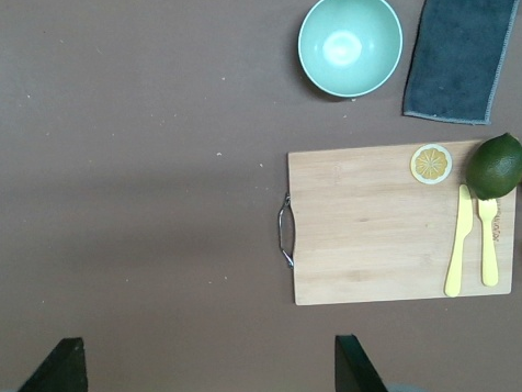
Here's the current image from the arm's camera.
<question>For the shortest reach from an image edge to the green fruit at pixel (496, 164), should the arm enter from the right or left edge?</question>
<answer>right</answer>
<question>If the image were rotated 180 degrees, which side would the green fruit at pixel (496, 164) be on, right or left?</question>
<answer>left</answer>
